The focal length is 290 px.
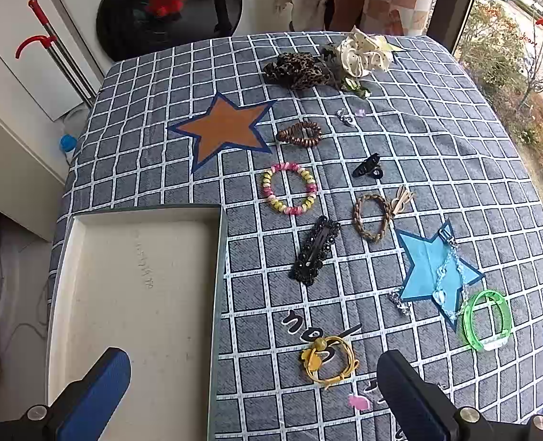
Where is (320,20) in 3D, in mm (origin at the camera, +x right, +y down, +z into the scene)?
(167, -654, 786)

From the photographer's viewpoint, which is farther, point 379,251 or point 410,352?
point 379,251

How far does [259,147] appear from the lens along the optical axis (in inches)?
15.30

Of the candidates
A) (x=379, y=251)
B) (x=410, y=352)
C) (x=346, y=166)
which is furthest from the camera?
(x=346, y=166)

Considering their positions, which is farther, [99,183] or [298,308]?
[99,183]

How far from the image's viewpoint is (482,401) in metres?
0.234

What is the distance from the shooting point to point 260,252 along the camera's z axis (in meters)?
0.325

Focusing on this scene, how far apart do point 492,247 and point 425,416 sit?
0.360m

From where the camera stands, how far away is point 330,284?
12.02 inches

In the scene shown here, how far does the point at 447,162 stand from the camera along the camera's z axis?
0.375m

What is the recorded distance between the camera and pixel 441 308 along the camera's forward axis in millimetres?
287

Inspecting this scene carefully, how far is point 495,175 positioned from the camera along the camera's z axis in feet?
1.191

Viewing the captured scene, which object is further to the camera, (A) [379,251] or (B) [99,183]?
(B) [99,183]

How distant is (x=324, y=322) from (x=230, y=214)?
0.163 metres

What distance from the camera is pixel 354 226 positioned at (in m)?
0.334

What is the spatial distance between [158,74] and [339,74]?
0.328 meters

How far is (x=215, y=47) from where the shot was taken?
20.22 inches

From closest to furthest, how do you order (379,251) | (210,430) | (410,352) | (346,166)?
(210,430) → (410,352) → (379,251) → (346,166)

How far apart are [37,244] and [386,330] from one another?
130.7cm

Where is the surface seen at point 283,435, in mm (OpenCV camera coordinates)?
(16, 213, 237)

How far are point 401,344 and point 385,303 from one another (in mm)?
48

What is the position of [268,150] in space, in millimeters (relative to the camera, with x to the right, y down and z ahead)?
(-3, -94, 386)

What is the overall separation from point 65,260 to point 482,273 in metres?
0.530
